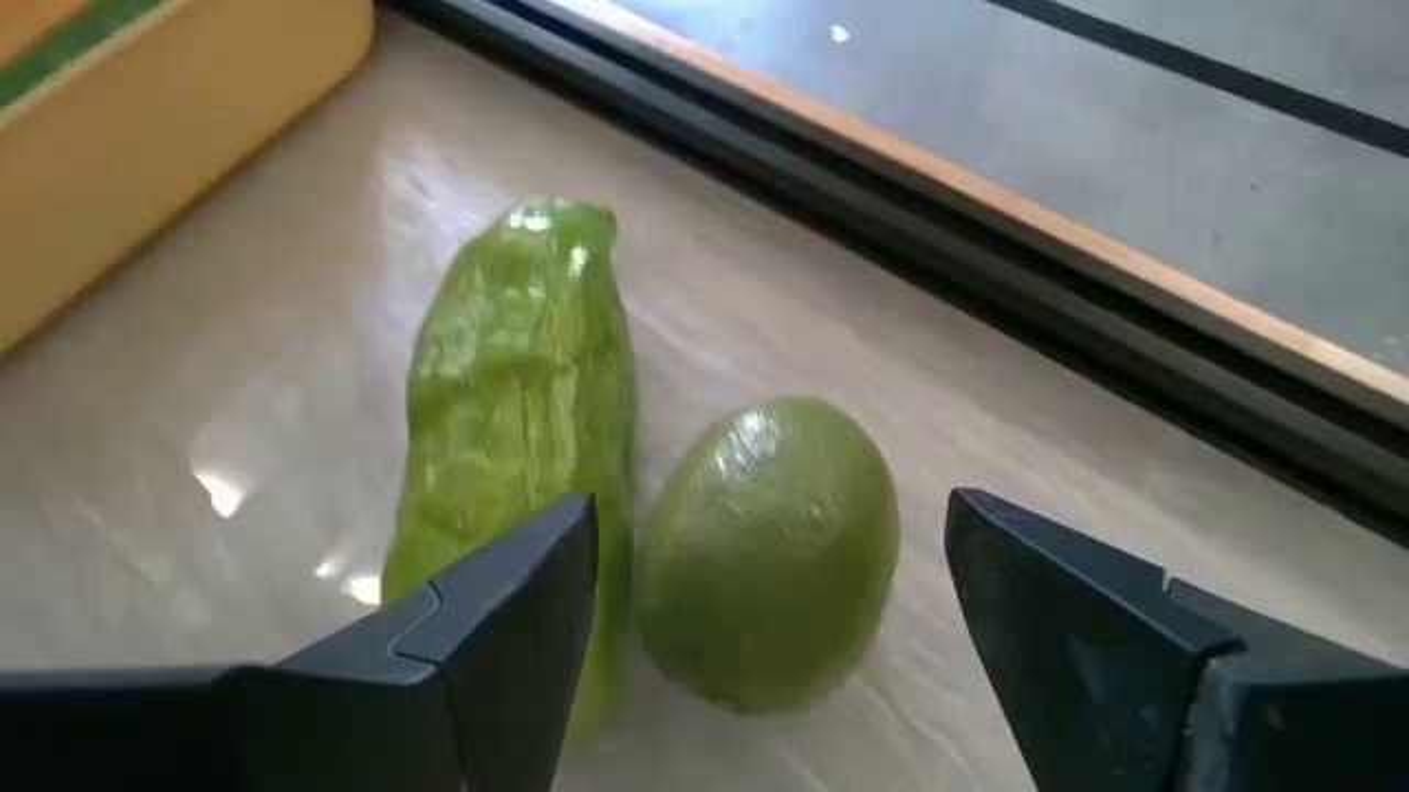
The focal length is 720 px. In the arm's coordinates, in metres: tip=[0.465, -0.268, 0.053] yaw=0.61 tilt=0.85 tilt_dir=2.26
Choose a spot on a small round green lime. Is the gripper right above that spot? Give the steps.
Small round green lime: at (769, 559)
Going straight down, the gripper lands at: (785, 523)
Gap right in the picture ≈ -0.003 m
Gap up in the picture ≈ -0.005 m
Picture right, in the arm's axes = (cos(yaw), sin(yaw)) = (cos(0.61), sin(0.61)) = (0.820, 0.573)
Picture up, in the arm's axes = (-sin(yaw), cos(yaw)) = (-0.573, 0.820)
Move = gap right * picture right + gap up * picture up = -0.003 * (0.820, 0.573) + (-0.005) * (-0.573, 0.820) = (0.000, -0.006) m
Goal = tip + move = (0.465, -0.268) + (0.000, -0.006) = (0.465, -0.274) m
Distance to move = sqrt(0.000^2 + (-0.006)^2) = 0.006 m
Lined up (within 0.02 m)? 0.006 < 0.02, so yes
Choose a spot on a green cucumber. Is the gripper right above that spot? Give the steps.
Green cucumber: at (518, 419)
Going straight down, the gripper lands at: (785, 523)
Gap right in the picture ≈ -0.049 m
Gap up in the picture ≈ 0.024 m
Picture right, in the arm's axes = (cos(yaw), sin(yaw)) = (cos(0.61), sin(0.61)) = (0.820, 0.573)
Picture up, in the arm's axes = (-sin(yaw), cos(yaw)) = (-0.573, 0.820)
Move = gap right * picture right + gap up * picture up = -0.049 * (0.820, 0.573) + 0.024 * (-0.573, 0.820) = (-0.054, -0.008) m
Goal = tip + move = (0.465, -0.268) + (-0.054, -0.008) = (0.411, -0.276) m
Distance to move = sqrt((-0.054)^2 + (-0.008)^2) = 0.055 m
Lined up (within 0.02 m)? 0.055 >= 0.02, so no
